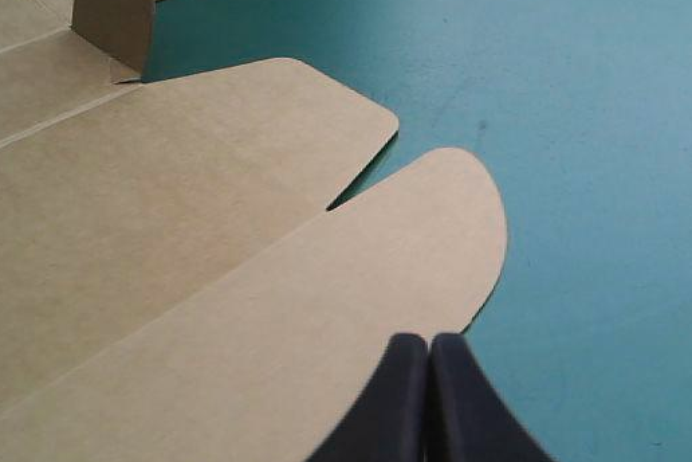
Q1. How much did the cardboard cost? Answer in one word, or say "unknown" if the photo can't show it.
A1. Unknown

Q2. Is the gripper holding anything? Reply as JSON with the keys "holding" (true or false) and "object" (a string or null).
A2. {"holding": false, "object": null}

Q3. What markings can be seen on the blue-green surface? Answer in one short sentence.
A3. It has a few faint dark smudges and small specks.

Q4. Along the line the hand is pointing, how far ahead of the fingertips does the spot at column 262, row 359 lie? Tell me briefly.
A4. Close to 11.5 cm.

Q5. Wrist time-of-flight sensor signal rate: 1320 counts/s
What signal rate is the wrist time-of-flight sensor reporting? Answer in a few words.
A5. 1320 counts/s

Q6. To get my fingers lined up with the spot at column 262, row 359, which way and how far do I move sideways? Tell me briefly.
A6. Roughly 6.2 cm left for the spot at column 262, row 359.

